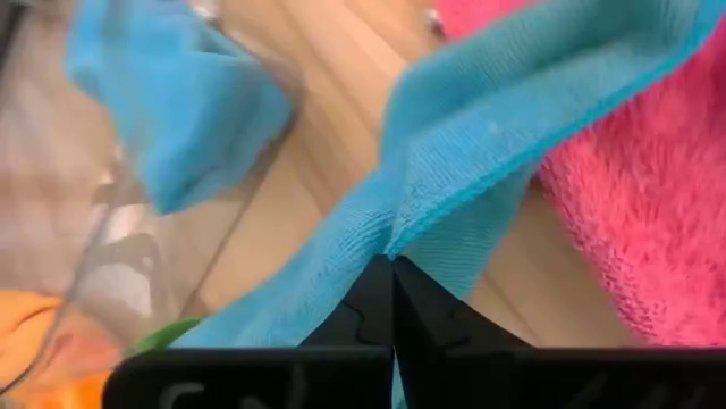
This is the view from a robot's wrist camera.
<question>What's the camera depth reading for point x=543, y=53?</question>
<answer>13.5 cm</answer>
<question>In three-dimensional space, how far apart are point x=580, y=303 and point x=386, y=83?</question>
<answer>13.2 cm</answer>
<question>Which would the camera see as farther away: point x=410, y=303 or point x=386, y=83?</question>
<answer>point x=386, y=83</answer>
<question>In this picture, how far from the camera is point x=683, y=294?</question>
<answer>11.7 cm</answer>
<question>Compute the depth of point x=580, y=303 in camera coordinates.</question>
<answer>14.3 cm</answer>
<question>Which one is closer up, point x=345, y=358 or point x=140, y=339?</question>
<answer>point x=345, y=358</answer>
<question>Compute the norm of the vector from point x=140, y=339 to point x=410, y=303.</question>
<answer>27.7 cm</answer>
